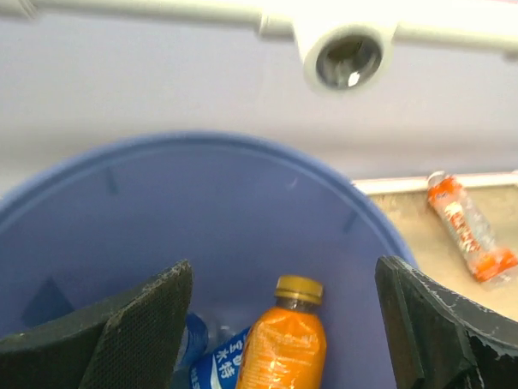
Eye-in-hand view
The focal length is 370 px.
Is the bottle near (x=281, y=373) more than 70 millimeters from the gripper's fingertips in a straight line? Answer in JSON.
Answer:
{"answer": true}
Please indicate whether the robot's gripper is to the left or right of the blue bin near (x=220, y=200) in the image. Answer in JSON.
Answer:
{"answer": "right"}
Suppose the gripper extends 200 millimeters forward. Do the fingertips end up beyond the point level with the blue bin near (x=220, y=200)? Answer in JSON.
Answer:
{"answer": true}
